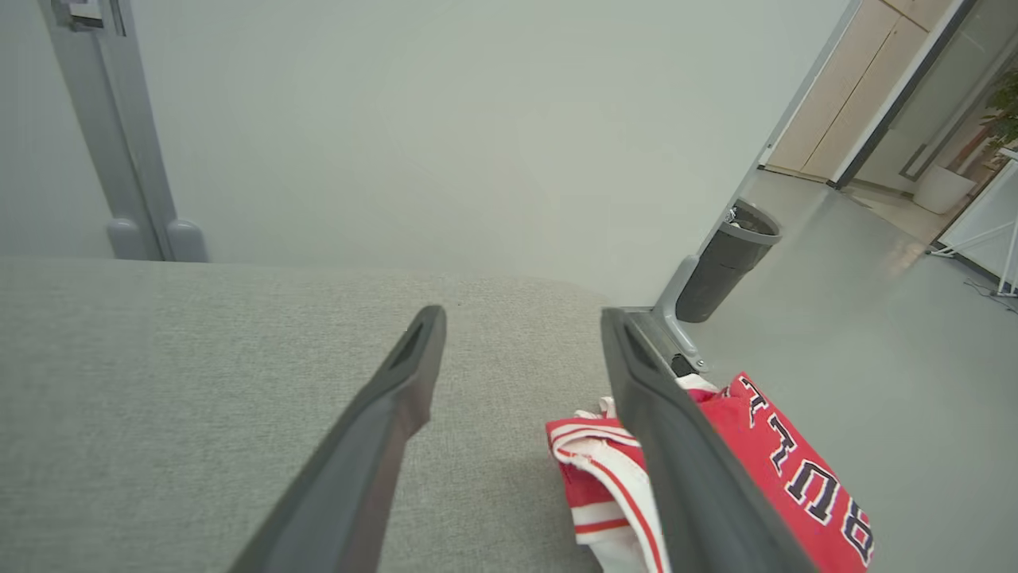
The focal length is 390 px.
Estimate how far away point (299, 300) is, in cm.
30.5
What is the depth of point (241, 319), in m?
0.273
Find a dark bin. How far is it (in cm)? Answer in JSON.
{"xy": [740, 245], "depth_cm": 94.2}
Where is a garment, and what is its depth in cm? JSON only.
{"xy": [595, 450], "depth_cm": 18.6}
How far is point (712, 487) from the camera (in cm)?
6.0
